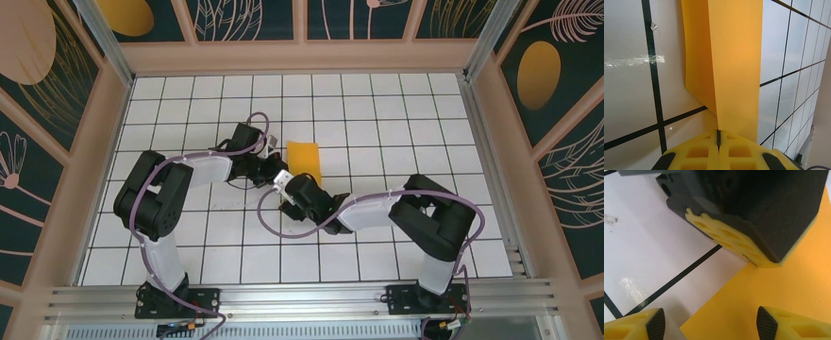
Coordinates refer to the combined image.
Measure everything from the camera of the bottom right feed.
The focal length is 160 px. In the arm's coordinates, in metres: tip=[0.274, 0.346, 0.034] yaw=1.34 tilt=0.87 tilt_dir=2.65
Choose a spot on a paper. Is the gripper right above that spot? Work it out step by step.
Paper: pixel (772, 287)
Spot straight below the gripper: (701, 317)
Error right in the image: about 0.060 m
Error up in the image: about 0.021 m
Image right, in the arm's axes = (cos(yaw), sin(yaw)) = (cos(1.34), sin(1.34)) = (0.229, 0.973)
Image up, in the arm's axes = (-sin(yaw), cos(yaw)) = (-0.973, 0.229)
Move = error right * image right + error up * image up = 0.060 * (0.229, 0.973) + 0.021 * (-0.973, 0.229) = (-0.007, 0.063) m
New position = tip + move = (0.274, 0.346) + (-0.007, 0.063) = (0.267, 0.409) m
Distance to move = sqrt((-0.007)^2 + 0.063^2) = 0.063 m
Lined up (within 0.02 m)? 0.063 >= 0.02, so no
